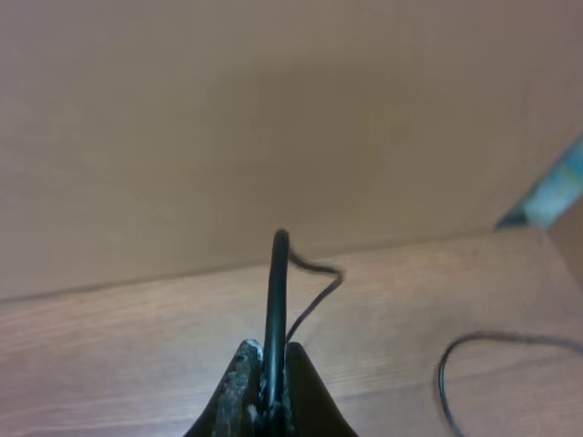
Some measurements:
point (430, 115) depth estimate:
34 cm
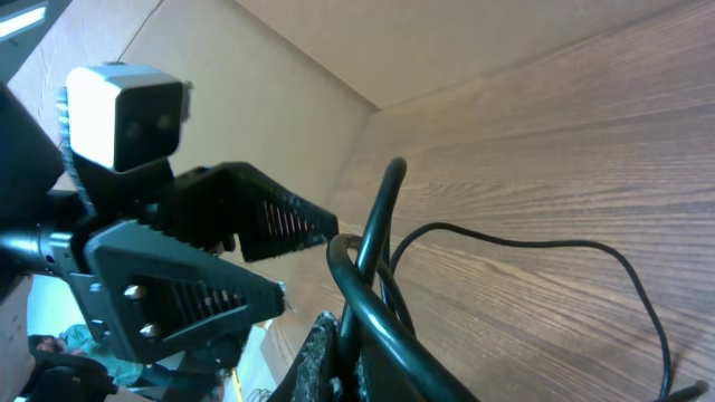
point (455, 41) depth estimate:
71 cm
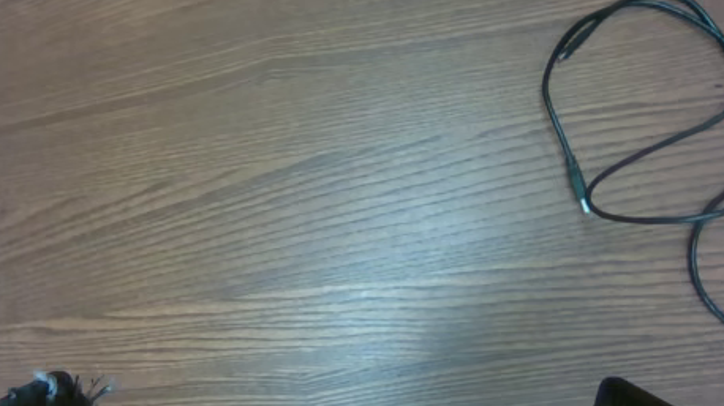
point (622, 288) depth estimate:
42 cm
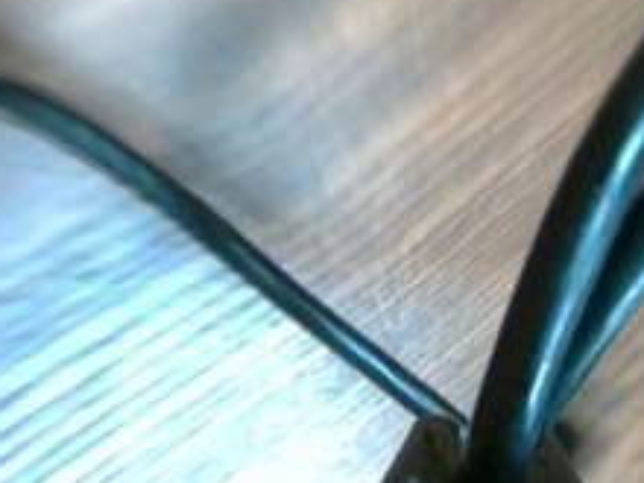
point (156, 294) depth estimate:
16 cm
